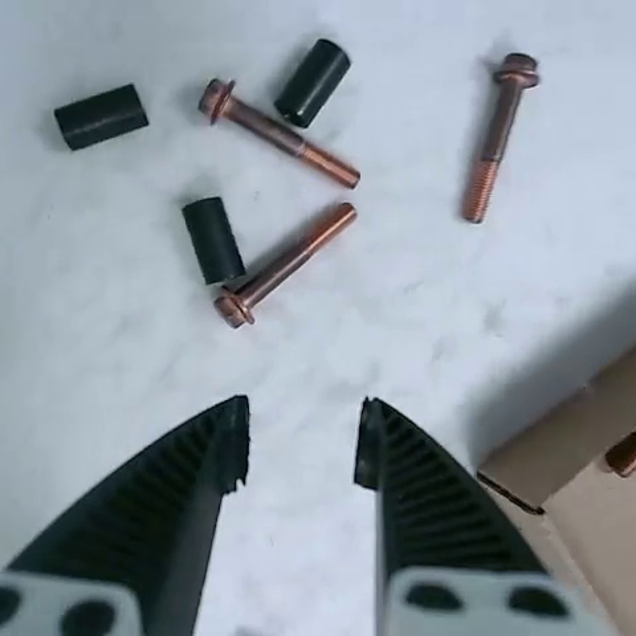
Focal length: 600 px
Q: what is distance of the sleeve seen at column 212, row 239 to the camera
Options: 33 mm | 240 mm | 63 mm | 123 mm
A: 240 mm
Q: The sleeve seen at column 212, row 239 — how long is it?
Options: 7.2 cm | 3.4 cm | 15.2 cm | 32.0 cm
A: 3.4 cm
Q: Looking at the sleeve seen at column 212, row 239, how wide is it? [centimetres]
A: 1.6 cm.
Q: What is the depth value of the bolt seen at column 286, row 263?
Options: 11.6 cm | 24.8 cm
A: 24.8 cm
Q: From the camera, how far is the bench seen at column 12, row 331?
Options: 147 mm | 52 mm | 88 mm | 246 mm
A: 246 mm
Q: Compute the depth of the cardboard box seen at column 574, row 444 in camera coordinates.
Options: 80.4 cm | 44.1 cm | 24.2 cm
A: 24.2 cm
